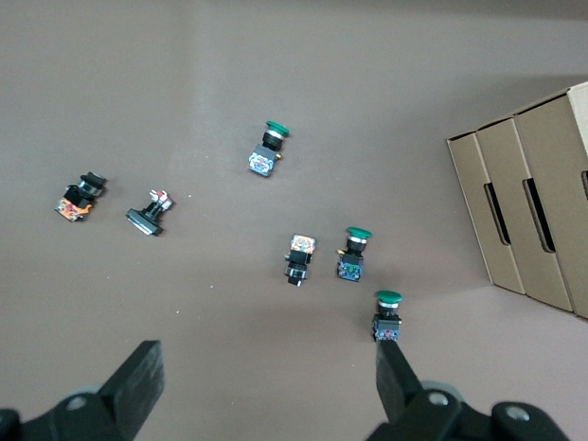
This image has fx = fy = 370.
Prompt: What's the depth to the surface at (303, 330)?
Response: 57.5 centimetres.

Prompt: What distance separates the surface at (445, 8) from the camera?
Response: 55.4 centimetres.

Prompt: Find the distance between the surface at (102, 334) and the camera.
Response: 57.4 centimetres.

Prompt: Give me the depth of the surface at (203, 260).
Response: 56.9 centimetres.

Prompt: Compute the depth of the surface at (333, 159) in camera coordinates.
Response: 56.4 centimetres.

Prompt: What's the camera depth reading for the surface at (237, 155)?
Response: 56.3 centimetres.

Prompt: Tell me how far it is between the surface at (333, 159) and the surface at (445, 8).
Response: 28.6 centimetres.

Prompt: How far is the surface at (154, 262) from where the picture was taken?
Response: 56.9 centimetres.

